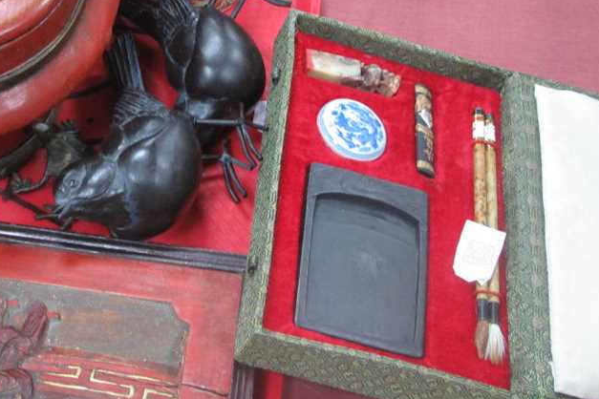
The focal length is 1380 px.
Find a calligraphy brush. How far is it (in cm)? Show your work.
Position in the image: (494, 289)
Edge pixels: (491, 117), (491, 361)
Span in the image = 361 - 117 = 244 px
Physical span ≈ 13.1 cm
Distance = focal length × physical span / span in the image = 1380 × 13.1 / 244 = 74.1 cm
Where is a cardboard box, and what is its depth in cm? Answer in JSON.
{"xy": [521, 264], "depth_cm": 75.3}
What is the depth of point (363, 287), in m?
0.743
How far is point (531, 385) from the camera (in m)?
0.708
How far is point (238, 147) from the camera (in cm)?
85.7
